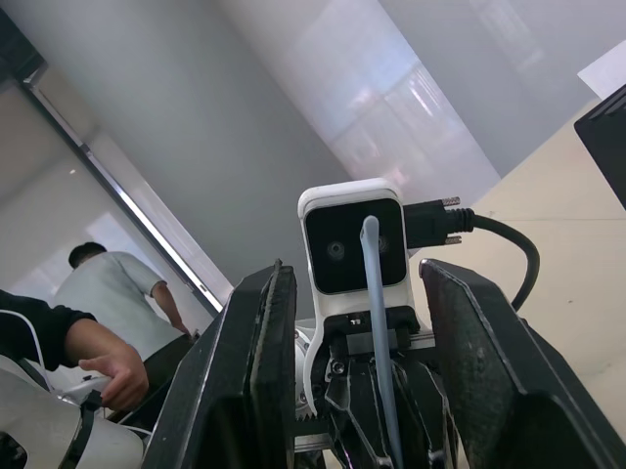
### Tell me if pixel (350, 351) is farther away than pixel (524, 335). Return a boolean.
true

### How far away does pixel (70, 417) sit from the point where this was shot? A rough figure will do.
The depth is 31 cm.

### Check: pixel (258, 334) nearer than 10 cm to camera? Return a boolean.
true

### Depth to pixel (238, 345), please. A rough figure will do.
Close to 6 cm.

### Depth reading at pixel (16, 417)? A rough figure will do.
The camera is 28 cm from pixel (16, 417).

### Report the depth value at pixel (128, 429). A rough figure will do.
About 36 cm from the camera.

